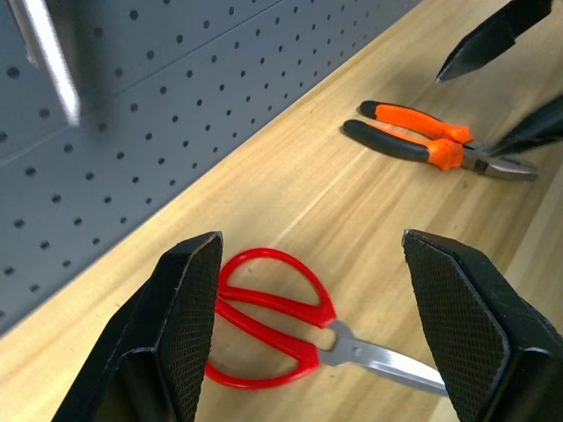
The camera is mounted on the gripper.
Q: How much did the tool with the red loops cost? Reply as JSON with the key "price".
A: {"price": "can't tell from the photo"}
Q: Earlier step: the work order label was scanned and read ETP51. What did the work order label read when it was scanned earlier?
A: The work order label read ETP51.
Q: I'm wondering how far the scissors near (x=272, y=316) is from point (x=377, y=63). Roughly is fine.
A: 32 cm.
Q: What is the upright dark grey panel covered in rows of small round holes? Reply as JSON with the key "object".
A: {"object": "pegboard"}
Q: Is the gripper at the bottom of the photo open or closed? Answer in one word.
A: Open
